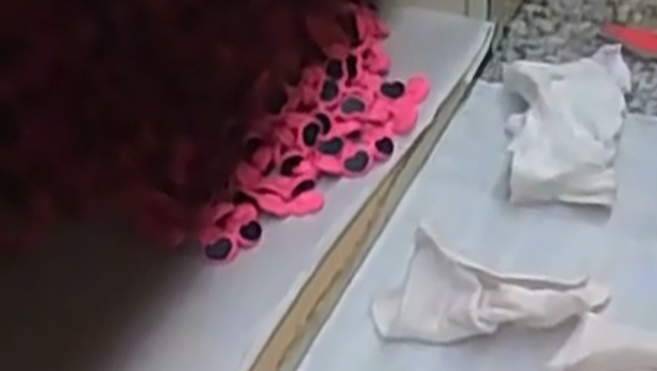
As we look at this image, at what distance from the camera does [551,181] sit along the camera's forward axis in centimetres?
43.7

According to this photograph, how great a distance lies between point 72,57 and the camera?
455 millimetres

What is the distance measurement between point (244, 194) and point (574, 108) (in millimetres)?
135

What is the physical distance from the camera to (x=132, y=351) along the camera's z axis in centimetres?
37.6

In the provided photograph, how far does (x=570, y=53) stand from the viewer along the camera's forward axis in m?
0.529

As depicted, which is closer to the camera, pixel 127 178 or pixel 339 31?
pixel 127 178

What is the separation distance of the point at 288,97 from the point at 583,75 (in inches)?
5.33

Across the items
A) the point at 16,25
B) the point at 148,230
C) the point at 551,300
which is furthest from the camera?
the point at 16,25

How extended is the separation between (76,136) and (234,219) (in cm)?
7.6

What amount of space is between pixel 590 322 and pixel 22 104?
0.230 metres

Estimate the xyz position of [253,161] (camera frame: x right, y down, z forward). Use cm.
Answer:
(-2.8, -0.9, 43.1)

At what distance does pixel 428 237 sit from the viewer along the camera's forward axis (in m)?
0.387

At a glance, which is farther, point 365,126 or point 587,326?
point 365,126

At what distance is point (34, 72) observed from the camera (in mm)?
454

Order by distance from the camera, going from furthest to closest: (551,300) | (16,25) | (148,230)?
1. (16,25)
2. (148,230)
3. (551,300)

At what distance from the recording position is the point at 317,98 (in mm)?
450

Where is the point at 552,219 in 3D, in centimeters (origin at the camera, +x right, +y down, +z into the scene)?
(8.6, 1.3, 43.8)

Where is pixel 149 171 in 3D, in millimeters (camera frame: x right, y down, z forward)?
(-67, -5, 431)

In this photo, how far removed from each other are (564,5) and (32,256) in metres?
0.289

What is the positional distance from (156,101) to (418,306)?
5.32 inches

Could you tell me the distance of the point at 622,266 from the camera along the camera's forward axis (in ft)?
1.366

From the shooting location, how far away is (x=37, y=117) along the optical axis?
44.5cm

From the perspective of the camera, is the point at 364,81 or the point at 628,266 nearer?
the point at 628,266
